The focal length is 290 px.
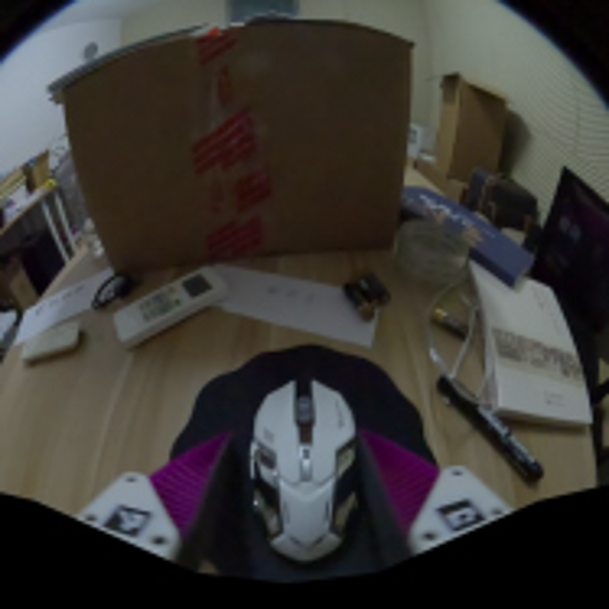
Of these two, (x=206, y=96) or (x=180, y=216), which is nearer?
(x=206, y=96)

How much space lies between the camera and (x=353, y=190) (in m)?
0.327

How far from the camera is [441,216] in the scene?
1.447 ft

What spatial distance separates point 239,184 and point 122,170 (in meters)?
0.146

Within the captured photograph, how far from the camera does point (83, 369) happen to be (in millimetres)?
235

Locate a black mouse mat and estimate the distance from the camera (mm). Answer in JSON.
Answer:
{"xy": [239, 398], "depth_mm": 221}

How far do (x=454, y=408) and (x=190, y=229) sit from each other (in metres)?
0.351

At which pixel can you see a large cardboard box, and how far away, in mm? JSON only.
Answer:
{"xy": [232, 141], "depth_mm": 263}

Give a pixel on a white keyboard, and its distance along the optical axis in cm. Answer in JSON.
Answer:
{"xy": [210, 297], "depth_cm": 29.9}

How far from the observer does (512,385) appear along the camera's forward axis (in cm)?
20.6

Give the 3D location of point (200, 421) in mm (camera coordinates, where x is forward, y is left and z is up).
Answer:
(205, 83, -94)

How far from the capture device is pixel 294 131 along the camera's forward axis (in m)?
0.265

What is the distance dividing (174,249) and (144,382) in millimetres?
189

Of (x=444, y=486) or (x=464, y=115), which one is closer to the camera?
(x=444, y=486)

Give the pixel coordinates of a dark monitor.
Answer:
[584,249]

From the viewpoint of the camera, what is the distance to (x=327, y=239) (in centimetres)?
37.3

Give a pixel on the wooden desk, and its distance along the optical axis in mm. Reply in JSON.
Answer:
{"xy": [86, 418], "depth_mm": 194}

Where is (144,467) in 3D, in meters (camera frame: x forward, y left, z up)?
(0.171, 0.125, -0.127)

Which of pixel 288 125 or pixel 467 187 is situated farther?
pixel 467 187

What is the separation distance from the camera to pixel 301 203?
33.0cm

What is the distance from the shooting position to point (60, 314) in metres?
0.302

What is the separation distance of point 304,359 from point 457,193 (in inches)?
75.35

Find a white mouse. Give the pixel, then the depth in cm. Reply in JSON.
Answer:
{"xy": [297, 467], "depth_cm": 15.8}
